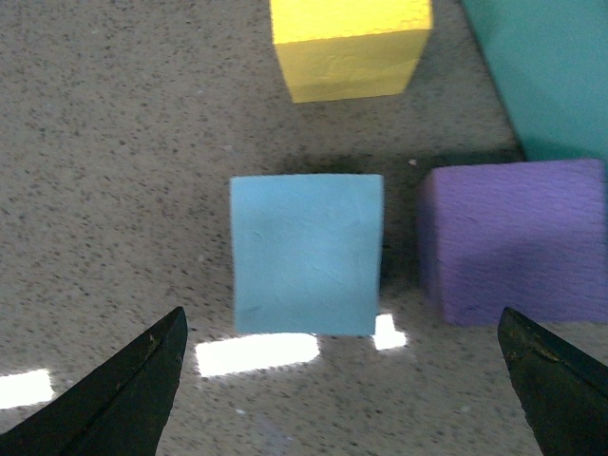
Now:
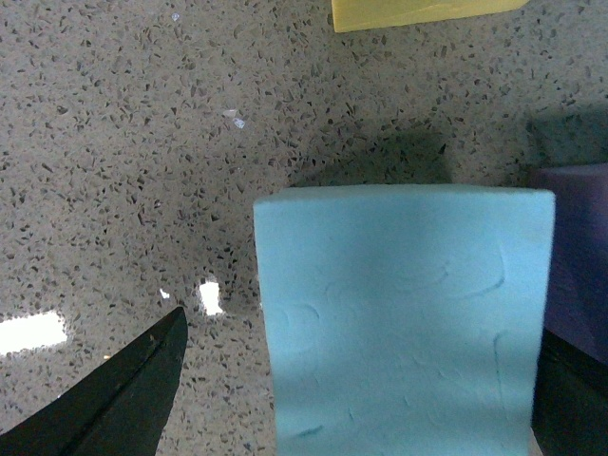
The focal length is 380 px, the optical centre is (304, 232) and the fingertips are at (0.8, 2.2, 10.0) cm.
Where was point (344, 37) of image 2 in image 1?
[299, 106]
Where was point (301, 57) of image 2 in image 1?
[273, 116]
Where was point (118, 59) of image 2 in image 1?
[161, 114]
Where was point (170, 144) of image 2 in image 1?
[188, 166]
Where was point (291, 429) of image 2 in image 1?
[244, 307]
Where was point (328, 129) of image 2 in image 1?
[287, 159]
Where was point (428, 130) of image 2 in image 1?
[350, 161]
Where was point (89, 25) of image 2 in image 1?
[147, 94]
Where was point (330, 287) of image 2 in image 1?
[268, 223]
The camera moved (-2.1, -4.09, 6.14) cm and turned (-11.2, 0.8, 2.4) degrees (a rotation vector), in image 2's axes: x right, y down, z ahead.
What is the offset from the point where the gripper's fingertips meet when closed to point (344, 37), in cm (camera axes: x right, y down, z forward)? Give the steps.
Match in image 1: (299, 106)
Lens distortion: small
Without the rotation = (299, 106) rotated by (11.2, -0.8, -2.4) degrees = (286, 17)
Parallax in x = 286 - 344 = -58 px
Pixels from centre = 286 - 304 = -18 px
Depth = (focal length * move right - pixels from centre * move ahead) / parallax = (380 * (-2.1) - (-18) * 6.14) / (-58) = (-798 - (-110.52)) / (-58) = -687.48 / (-58) = 11.9 cm
Right of the camera = (x - centre x) * depth / focal length = (344 - 304) * 11.9 / 380 = 1.3 cm
Down from the camera = (y - centre y) * depth / focal length = (37 - 232) * 11.9 / 380 = -6.1 cm
From the fingertips = (right, down, depth) - fingertips = (1.3, -6.1, 11.9) - (0.8, 2.2, 10.0) = (0.5, -8.3, 1.9) cm
Between the fingers? no
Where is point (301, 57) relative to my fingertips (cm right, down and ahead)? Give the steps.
Match in image 1: (273, 116)
Lens distortion: small
Without the rotation = (273, 116) rotated by (11.2, -0.8, -2.4) degrees = (258, 30)
Parallax in x = 258 - 301 = -43 px
Pixels from centre = 258 - 304 = -46 px
Depth = (focal length * move right - pixels from centre * move ahead) / parallax = (380 * (-2.1) - (-46) * 6.14) / (-43) = (-798 - (-282.44)) / (-43) = -515.56 / (-43) = 12.0 cm
Right of the camera = (x - centre x) * depth / focal length = (301 - 304) * 12.0 / 380 = -0.1 cm
Down from the camera = (y - centre y) * depth / focal length = (57 - 232) * 12.0 / 380 = -5.5 cm
From the fingertips = (right, down, depth) - fingertips = (-0.1, -5.5, 12.0) - (0.8, 2.2, 10.0) = (-0.9, -7.7, 2.0) cm
Between the fingers? no
